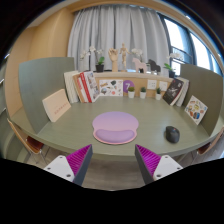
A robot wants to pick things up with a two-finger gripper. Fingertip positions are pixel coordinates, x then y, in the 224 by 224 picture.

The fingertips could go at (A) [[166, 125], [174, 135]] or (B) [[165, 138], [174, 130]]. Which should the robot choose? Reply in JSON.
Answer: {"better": "B", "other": "finger_hits_object"}

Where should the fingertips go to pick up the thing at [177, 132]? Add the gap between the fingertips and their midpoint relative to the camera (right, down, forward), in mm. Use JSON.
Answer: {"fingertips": [[165, 137], [180, 137]], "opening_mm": 86, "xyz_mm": [273, 116, 307]}

